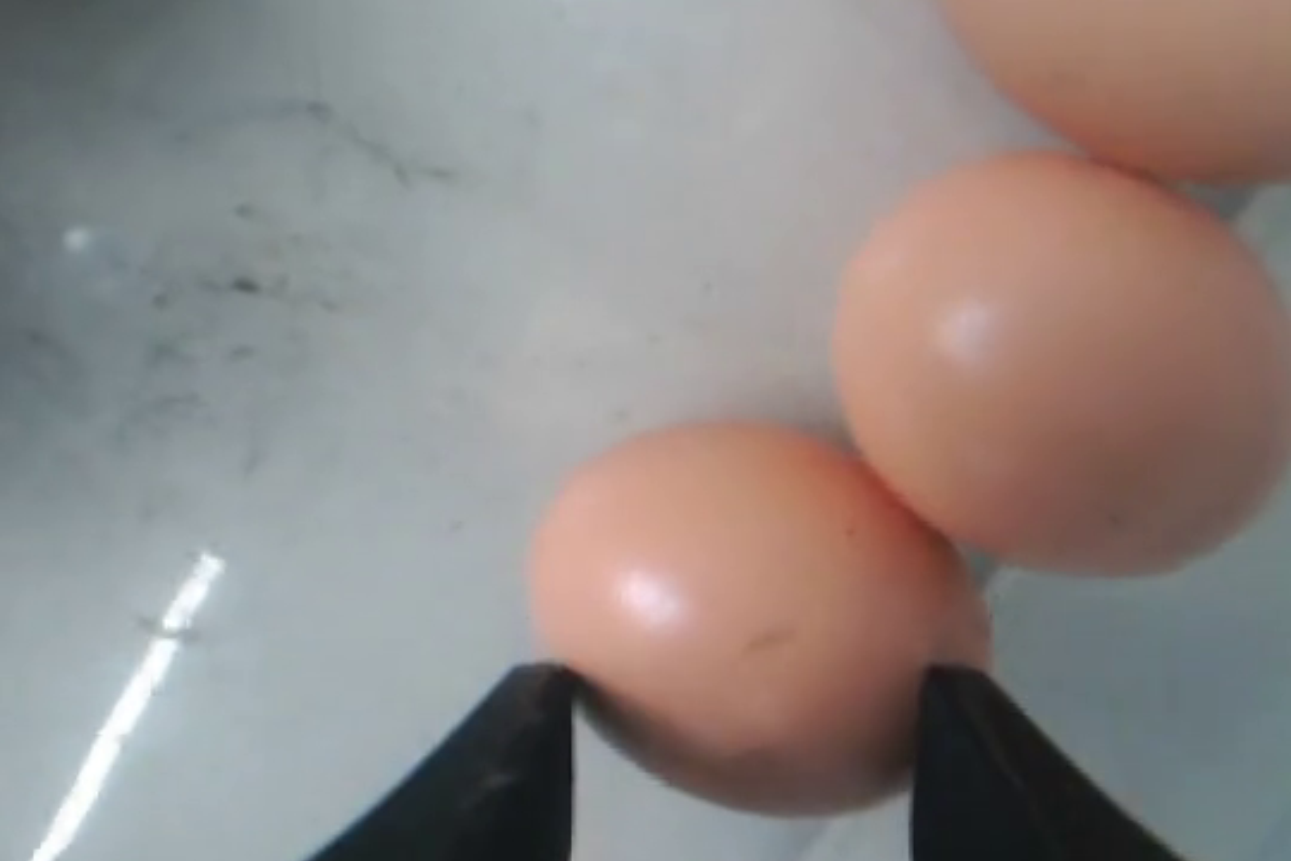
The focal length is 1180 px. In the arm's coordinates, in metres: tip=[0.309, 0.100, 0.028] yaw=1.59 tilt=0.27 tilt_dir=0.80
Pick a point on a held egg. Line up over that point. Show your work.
Held egg: at (742, 606)
Where the gripper would land: (751, 748)
Error right in the image ≈ -0.001 m
Error up in the image ≈ 0.017 m
Image right, in the arm's axes = (cos(yaw), sin(yaw)) = (cos(1.59), sin(1.59)) = (-0.019, 1.000)
Image up, in the arm's axes = (-sin(yaw), cos(yaw)) = (-1.000, -0.019)
Move = error right * image right + error up * image up = -0.001 * (-0.019, 1.000) + 0.017 * (-1.000, -0.019) = (-0.017, -0.001) m
Goal = tip + move = (0.309, 0.100) + (-0.017, -0.001) = (0.292, 0.099) m
Distance to move = sqrt((-0.017)^2 + (-0.001)^2) = 0.017 m
Lined up already (within 0.02 m)? 0.017 < 0.02, so yes
